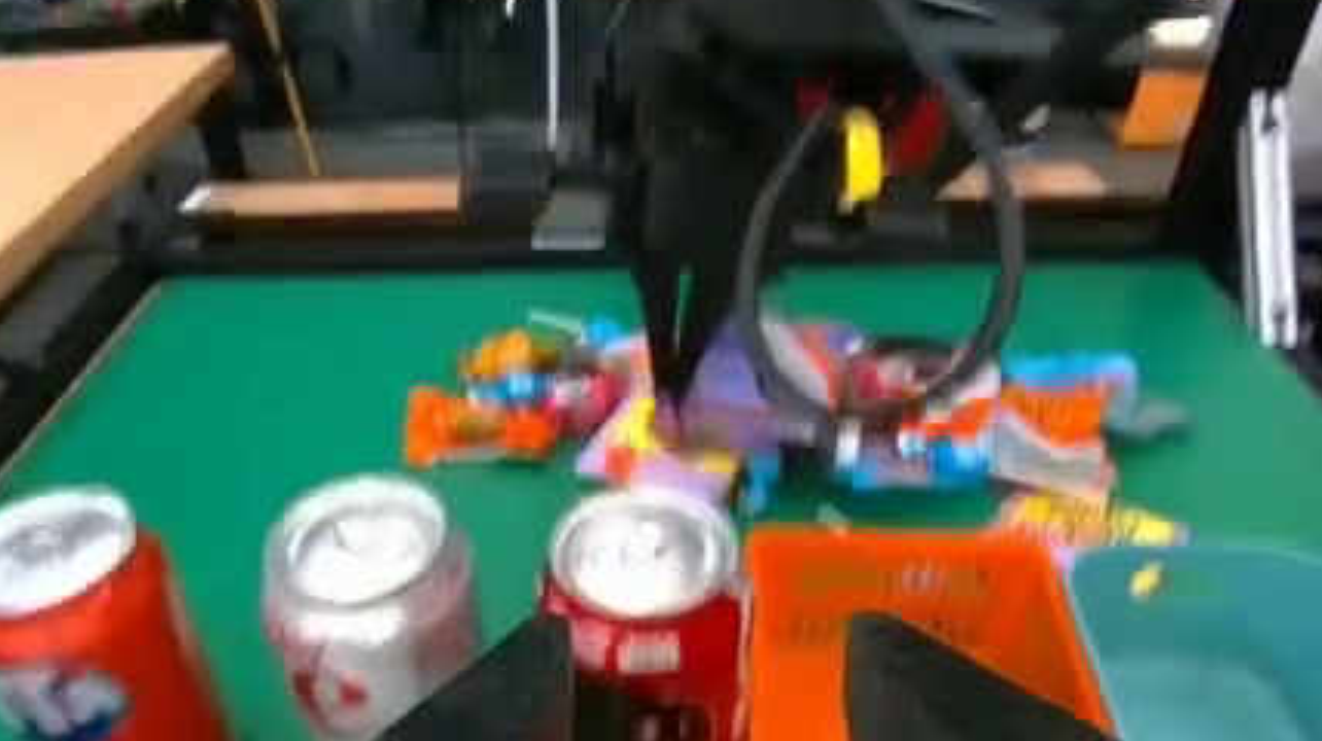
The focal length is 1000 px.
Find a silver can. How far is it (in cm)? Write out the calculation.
Location: (372, 606)
Opposite edges: (275, 648), (471, 556)
Size in pixels = sqrt((471 - 275)^2 + (648 - 556)^2) = 217 px
Real size ≈ 6.3 cm
Depth = focal length * real size / size in pixels = 1000 * 6.3 / 217 = 29.0 cm
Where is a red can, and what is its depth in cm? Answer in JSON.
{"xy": [69, 625], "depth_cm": 28.8}
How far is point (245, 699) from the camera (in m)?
0.41
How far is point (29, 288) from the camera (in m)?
0.74
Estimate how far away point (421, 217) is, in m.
0.75
